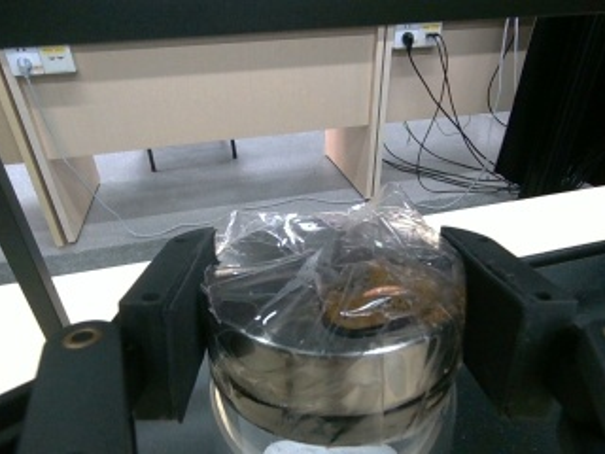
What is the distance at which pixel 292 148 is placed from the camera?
2.268 metres

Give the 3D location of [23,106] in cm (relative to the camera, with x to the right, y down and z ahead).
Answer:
(-83.1, -35.8, 119.8)

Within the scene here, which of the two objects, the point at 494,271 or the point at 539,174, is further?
the point at 539,174

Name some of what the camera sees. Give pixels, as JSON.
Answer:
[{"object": "glass jar", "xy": [333, 364]}]

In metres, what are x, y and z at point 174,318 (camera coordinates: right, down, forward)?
(-0.022, 0.016, 0.069)

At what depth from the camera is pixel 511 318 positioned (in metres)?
0.072

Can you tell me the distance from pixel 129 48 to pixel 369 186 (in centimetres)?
100.1

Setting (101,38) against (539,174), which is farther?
(539,174)

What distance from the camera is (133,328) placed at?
67 mm

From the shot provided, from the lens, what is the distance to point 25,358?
230 mm

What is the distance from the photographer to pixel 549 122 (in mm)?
1267

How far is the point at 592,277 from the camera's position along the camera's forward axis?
263 millimetres

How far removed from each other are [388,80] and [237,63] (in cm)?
53.5

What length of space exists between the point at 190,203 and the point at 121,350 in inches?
68.47

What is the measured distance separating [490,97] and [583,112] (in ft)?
1.280

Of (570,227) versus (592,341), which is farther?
(570,227)

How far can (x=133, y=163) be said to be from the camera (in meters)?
2.099

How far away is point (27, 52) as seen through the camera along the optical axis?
1128 millimetres
